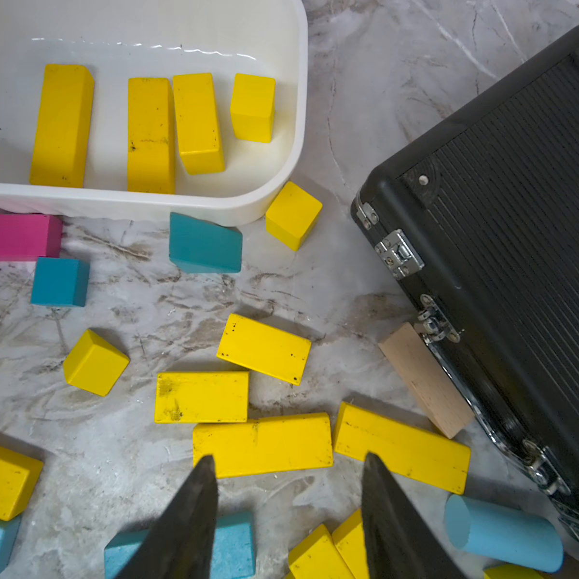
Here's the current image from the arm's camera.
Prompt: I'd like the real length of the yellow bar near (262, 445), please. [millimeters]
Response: 90 millimeters

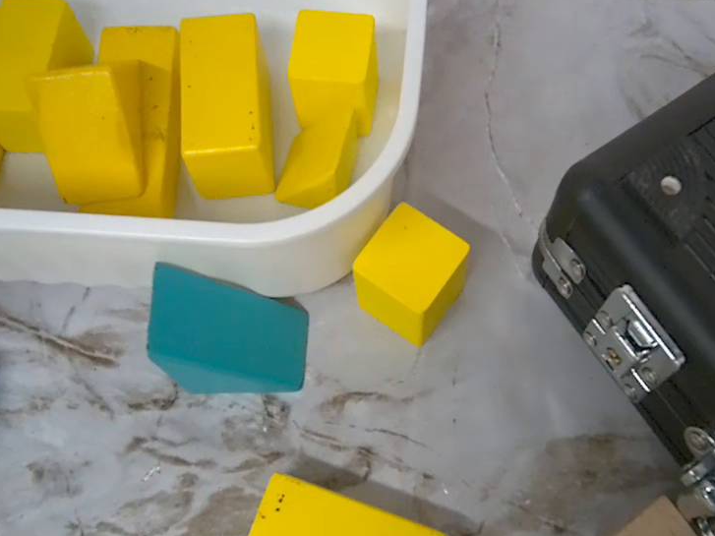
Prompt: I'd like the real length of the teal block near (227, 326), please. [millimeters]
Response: 56 millimeters

